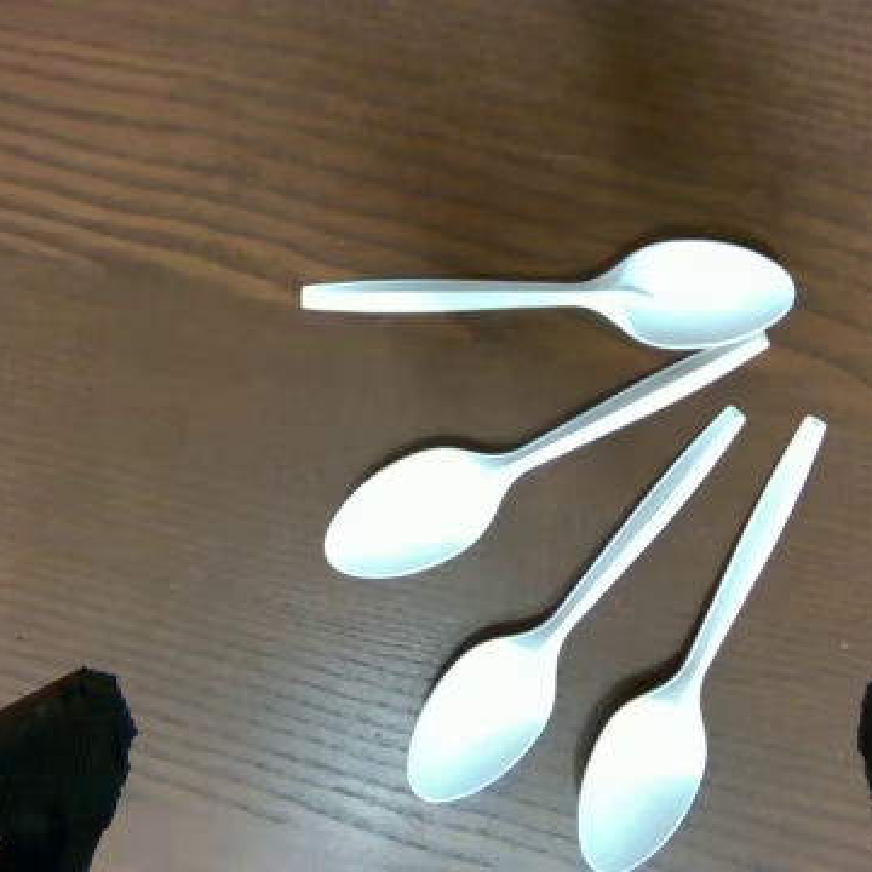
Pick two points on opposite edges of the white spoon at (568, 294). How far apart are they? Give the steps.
Real size ≈ 17.0 cm
Edge pixels: (303, 294), (793, 294)
Size in the image = 793 − 303 = 490 px
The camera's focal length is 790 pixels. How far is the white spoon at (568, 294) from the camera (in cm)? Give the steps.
Depth = focal length × real size / size in the image = 790 × 17.0 / 490 = 27.4 cm
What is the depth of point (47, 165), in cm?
28.3
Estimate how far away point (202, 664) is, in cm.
27.6
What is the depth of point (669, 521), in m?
0.276
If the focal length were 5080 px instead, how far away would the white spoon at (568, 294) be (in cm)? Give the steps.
Depth = focal length × real size / size in the image = 5080 × 17.0 / 490 = 176.2 cm
